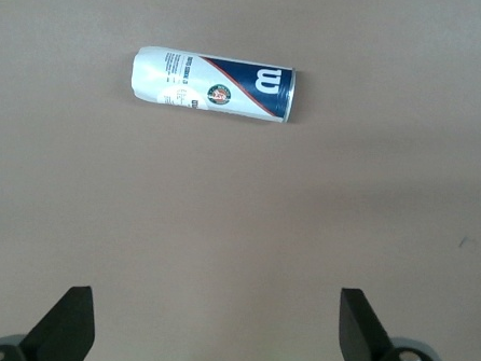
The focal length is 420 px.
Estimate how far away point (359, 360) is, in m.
0.13
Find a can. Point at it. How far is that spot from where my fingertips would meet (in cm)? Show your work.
Where the fingertips would meet: pixel (216, 313), depth ≈ 16.4 cm
Can: pixel (168, 75), depth ≈ 53.5 cm
Ahead = object depth - fingertip depth = 53.5 - 16.4 = 37.1 cm
Right of the fingertips ≈ -8.4 cm
Down from the fingertips ≈ -16.4 cm
Straight-line distance = sqrt(ahead^2 + right^2 + down^2) = sqrt(37.1^2 + (-8.4)^2 + (-16.4)^2) = 41.4 cm
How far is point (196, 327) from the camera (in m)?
0.68
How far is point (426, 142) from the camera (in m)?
0.62
